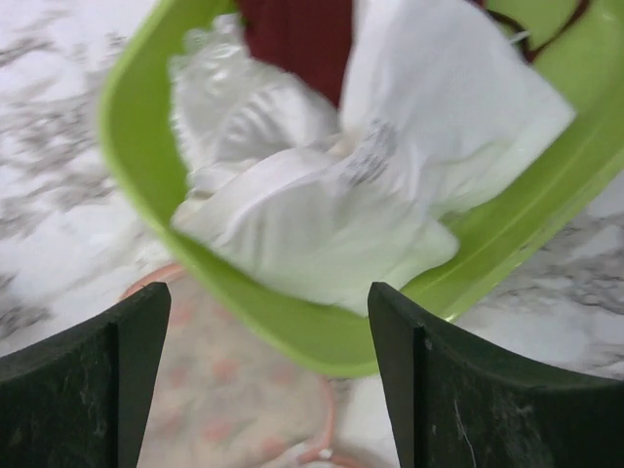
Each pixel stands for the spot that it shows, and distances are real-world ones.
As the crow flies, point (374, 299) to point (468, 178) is 18.2 cm.
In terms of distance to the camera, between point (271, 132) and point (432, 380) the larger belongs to point (271, 132).
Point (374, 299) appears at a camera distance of 14.0 cm.
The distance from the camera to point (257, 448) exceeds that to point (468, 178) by 6.6 cm.
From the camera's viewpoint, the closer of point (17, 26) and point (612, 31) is point (612, 31).
